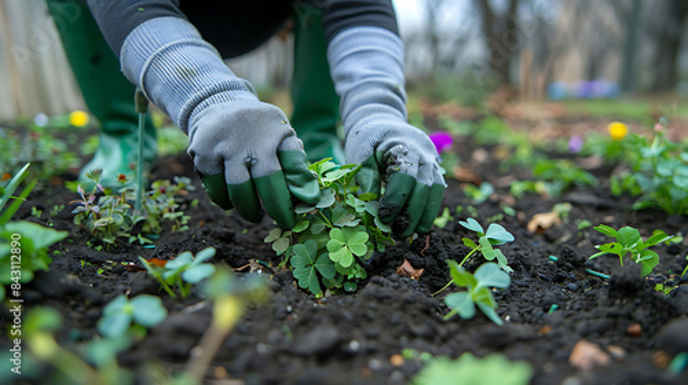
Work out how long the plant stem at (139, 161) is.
Around 0.132 metres
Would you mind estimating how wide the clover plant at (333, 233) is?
Around 0.130 metres
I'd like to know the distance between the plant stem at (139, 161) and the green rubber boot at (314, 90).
Around 0.362 metres
